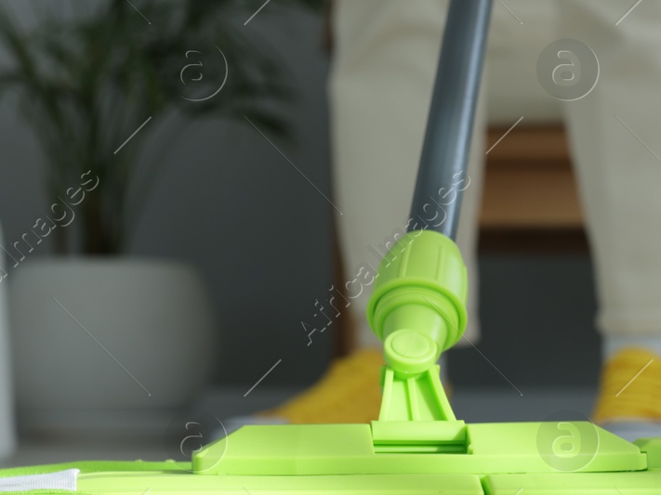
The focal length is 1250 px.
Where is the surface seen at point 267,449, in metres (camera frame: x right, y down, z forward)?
(-0.03, 0.09, 0.57)

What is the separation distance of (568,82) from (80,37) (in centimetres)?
86

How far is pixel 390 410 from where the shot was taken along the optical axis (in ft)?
2.01

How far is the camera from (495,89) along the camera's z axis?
1.35 m

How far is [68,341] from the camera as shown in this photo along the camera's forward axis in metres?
1.63

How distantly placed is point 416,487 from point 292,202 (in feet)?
4.68

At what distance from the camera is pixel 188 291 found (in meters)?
1.67

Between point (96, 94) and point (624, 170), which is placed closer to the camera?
point (624, 170)

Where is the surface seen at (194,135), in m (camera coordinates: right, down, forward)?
(-0.21, -0.18, 1.97)

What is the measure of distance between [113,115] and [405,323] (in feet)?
4.42

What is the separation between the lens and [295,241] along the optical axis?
1.96m

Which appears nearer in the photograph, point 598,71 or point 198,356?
point 598,71

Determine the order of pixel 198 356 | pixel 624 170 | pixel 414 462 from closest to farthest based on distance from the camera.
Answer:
pixel 414 462, pixel 624 170, pixel 198 356

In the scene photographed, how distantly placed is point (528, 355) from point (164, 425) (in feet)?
1.81

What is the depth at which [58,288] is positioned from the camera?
1624 mm

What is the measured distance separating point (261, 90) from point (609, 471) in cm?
137

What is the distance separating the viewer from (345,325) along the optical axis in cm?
137

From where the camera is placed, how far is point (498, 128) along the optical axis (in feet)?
4.52

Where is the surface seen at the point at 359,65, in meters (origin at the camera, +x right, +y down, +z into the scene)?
(0.02, -0.16, 1.07)

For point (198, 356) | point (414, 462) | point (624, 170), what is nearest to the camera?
point (414, 462)

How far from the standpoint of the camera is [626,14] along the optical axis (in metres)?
0.97

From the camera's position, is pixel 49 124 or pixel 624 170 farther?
pixel 49 124

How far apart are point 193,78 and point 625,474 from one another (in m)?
1.32
